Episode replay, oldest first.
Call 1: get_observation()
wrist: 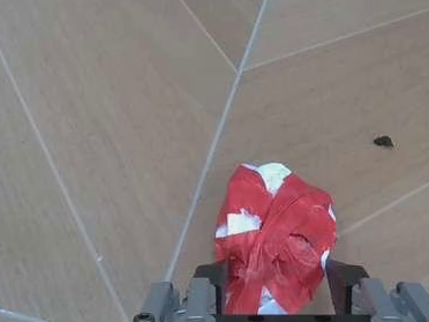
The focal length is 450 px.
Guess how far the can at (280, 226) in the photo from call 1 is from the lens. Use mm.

208 mm

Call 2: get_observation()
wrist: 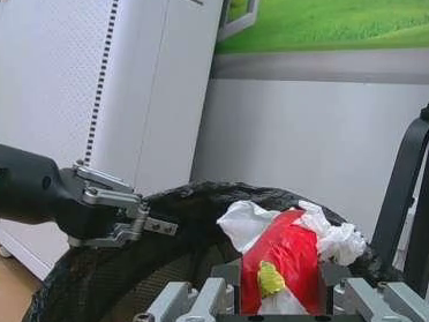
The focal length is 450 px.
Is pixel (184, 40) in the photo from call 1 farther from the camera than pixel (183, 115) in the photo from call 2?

No

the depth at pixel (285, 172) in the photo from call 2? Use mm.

1304 mm

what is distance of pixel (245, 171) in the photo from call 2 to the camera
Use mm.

1433 mm

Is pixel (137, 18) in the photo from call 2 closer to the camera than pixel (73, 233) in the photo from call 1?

No

